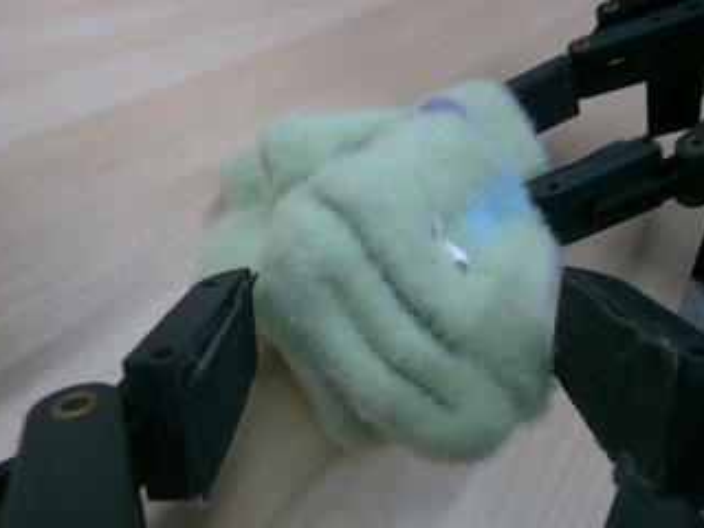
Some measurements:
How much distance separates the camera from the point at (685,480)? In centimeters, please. 7 cm
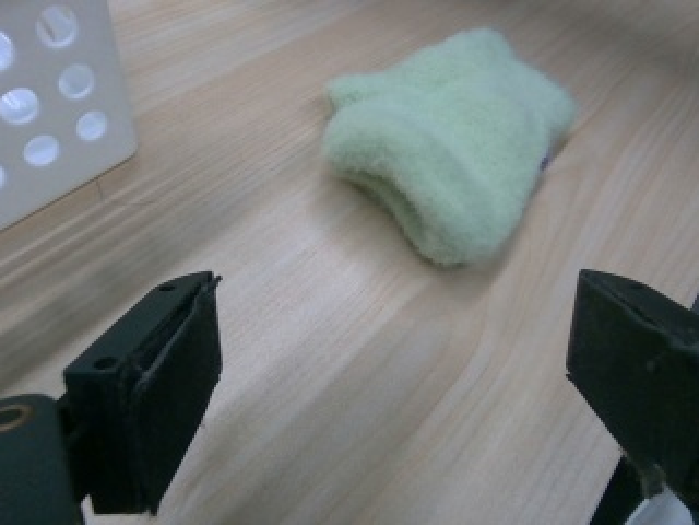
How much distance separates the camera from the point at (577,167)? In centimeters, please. 20 cm
